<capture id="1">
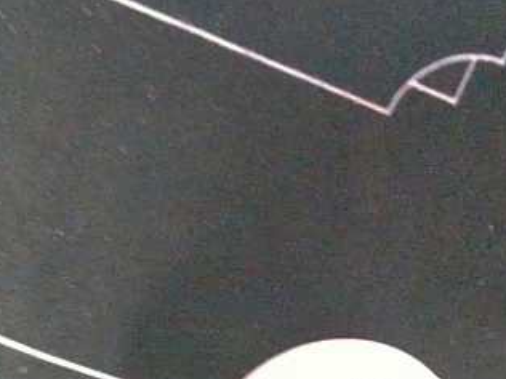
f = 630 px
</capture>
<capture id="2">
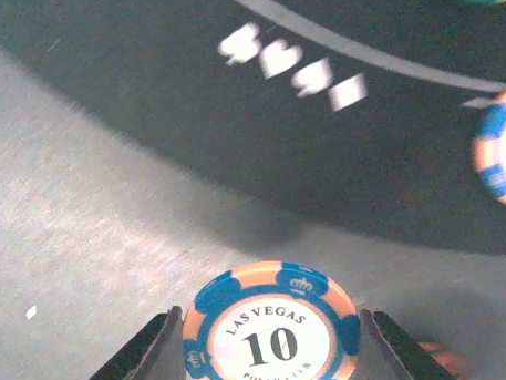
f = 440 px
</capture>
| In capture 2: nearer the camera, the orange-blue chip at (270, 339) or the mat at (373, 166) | orange-blue chip |
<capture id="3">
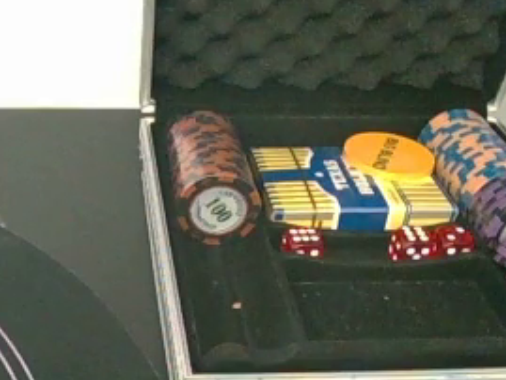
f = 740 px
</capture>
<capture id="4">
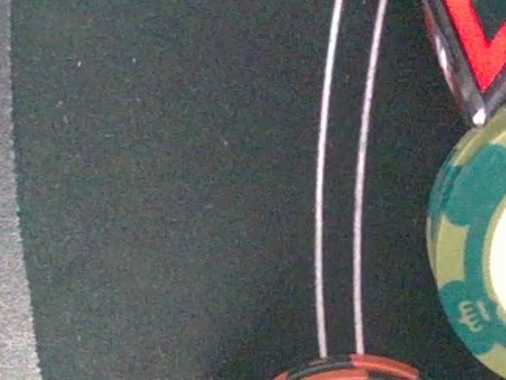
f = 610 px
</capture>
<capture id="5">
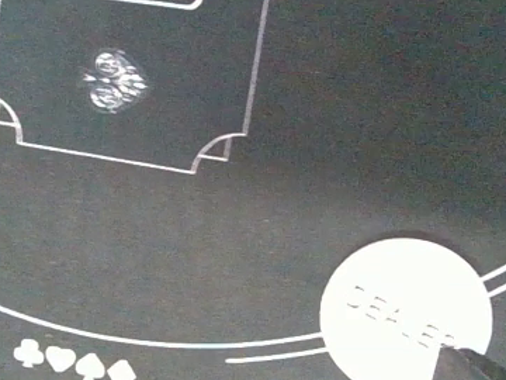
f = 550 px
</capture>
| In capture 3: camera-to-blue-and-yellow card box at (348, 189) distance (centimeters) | 37 |
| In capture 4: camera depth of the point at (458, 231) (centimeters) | 7 |
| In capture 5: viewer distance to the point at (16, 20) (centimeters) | 17 |
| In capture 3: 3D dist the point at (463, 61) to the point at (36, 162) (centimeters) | 25 |
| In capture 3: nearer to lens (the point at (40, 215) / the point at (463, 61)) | point at (40, 215) |
